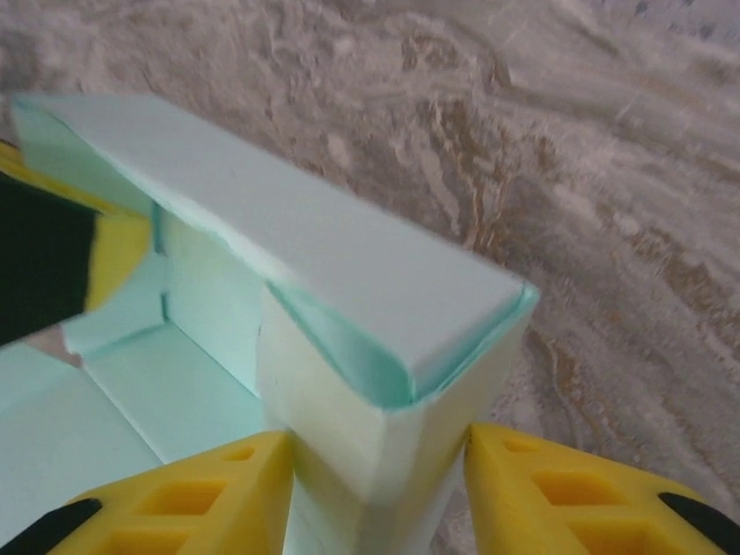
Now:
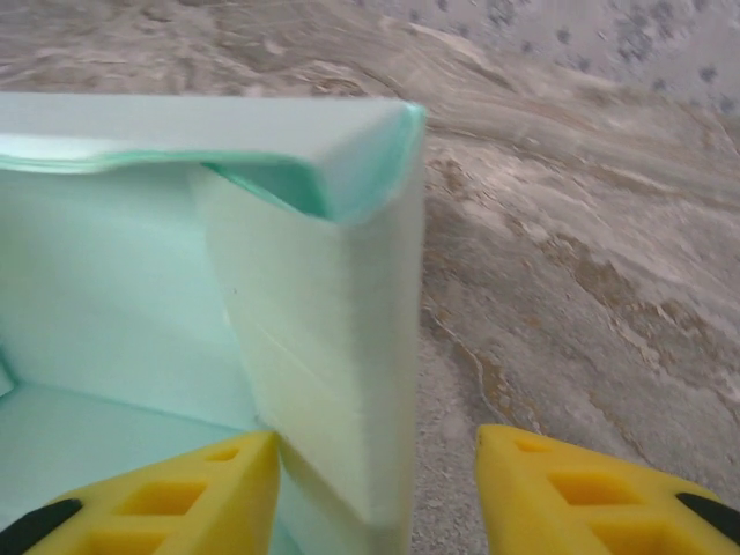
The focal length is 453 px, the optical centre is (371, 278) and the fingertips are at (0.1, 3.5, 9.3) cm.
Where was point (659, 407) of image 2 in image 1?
[735, 420]
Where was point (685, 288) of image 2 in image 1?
out of view
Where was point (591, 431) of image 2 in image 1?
[660, 434]
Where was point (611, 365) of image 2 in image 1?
[689, 372]
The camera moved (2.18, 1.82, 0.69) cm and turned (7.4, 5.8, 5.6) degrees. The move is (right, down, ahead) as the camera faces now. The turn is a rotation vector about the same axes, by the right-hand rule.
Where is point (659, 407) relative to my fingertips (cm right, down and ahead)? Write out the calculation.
In image 1: (735, 420)
Lens distortion: small
Corrected for the turn = (735, 420) rotated by (-7.4, -5.8, -5.6) degrees = (693, 440)
Disparity in x = 693 - 659 = 34 px
Pixels from centre = 693 - 371 = 322 px
Depth = (focal length * move right - pixels from centre * move ahead) / disparity = (453 * 2.18 - 322 * 0.69) / 34 = (987.54 - 222.18) / 34 = 765.36 / 34 = 22.5 cm
Right of the camera ≈ 14.5 cm
Down from the camera ≈ 6.5 cm
From the fingertips = (right, down, depth) - fingertips = (14.5, 6.5, 22.5) - (0.1, 3.5, 9.3) = (14.4, 3.0, 13.2) cm
Would closing now pinch that exact spot? no
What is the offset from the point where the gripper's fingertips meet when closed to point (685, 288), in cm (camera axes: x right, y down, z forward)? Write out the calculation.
In image 1: out of view, so can't triangulate
Depth by eye ≈ 25.6 cm
Right of the camera ≈ 17.9 cm
Down from the camera ≈ 0.6 cm
From the fingertips = (right, down, depth) - fingertips = (17.9, 0.6, 25.6) - (0.1, 3.5, 9.3) = (17.8, -2.9, 16.3) cm
Would closing now pinch that exact spot? no
